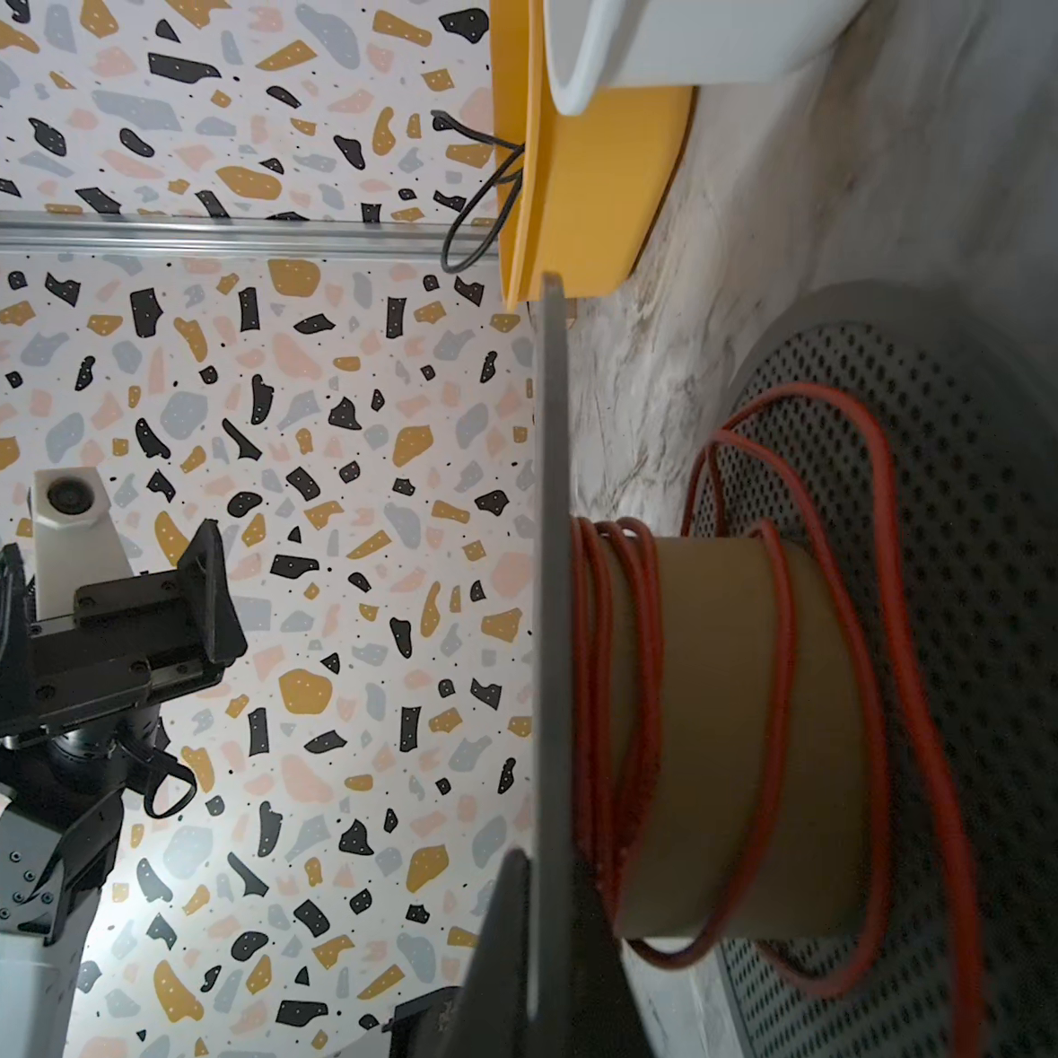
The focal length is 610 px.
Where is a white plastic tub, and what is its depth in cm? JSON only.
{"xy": [614, 42], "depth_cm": 12.3}
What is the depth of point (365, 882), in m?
0.747
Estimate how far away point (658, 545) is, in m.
0.132
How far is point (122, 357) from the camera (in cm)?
76.1
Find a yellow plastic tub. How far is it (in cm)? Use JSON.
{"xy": [601, 159], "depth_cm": 23.2}
